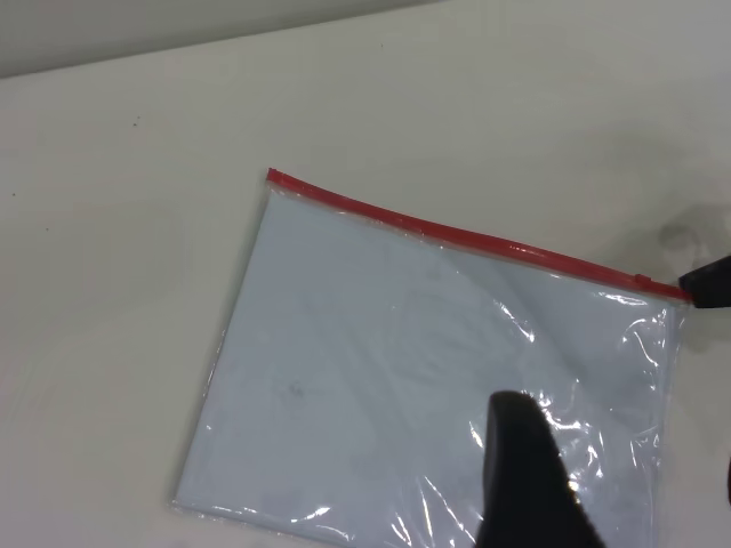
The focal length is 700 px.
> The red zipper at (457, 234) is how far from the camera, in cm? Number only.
51.9
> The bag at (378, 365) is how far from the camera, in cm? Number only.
46.4
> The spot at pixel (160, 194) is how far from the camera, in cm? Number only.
47.3
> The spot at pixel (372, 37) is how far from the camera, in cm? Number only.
58.6
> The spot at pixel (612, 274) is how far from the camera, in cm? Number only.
52.7
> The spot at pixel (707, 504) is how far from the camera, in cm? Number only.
47.9
